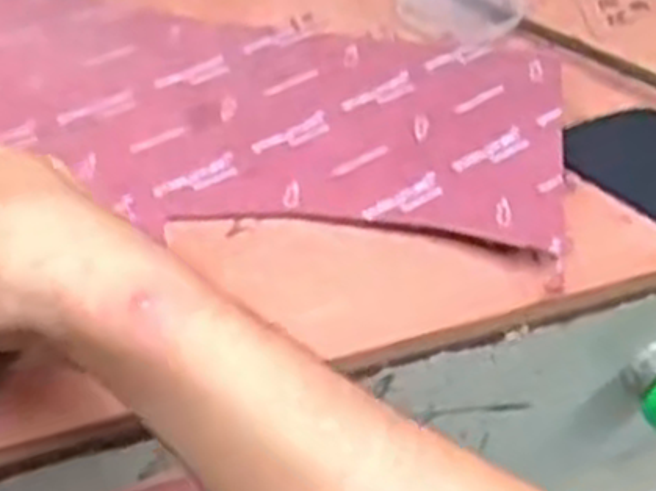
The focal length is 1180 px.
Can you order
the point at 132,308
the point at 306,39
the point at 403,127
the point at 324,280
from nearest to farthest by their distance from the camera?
the point at 132,308 < the point at 324,280 < the point at 403,127 < the point at 306,39

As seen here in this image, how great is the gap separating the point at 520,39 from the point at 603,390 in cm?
19.7

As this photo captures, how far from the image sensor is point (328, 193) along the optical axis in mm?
538

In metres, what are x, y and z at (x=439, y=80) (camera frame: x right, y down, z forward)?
(0.057, -0.085, 0.600)

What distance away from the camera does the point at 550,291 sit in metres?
0.50

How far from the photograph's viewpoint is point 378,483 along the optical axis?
1.056ft

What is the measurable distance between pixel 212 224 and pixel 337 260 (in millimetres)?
58

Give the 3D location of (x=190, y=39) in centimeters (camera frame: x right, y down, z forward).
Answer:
(-7.3, -11.0, 62.1)

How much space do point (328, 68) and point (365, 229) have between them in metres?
0.12

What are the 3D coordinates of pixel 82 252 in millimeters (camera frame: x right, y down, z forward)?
(-74, 2, 353)

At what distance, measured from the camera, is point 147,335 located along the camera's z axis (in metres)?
0.34

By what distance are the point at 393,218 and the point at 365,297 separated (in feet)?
0.14

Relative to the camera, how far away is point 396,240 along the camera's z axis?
0.52 meters

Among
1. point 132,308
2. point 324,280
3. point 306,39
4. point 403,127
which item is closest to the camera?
point 132,308

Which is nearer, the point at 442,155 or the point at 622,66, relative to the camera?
the point at 442,155

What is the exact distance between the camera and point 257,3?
2.138ft

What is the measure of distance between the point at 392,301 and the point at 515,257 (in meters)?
0.06

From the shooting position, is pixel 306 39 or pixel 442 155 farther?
pixel 306 39

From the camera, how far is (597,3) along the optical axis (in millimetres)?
685

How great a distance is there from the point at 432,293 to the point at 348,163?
8.1 cm

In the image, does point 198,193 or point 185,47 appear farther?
point 185,47

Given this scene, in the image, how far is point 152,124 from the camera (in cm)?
56.8

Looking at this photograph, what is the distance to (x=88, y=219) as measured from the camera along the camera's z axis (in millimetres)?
373
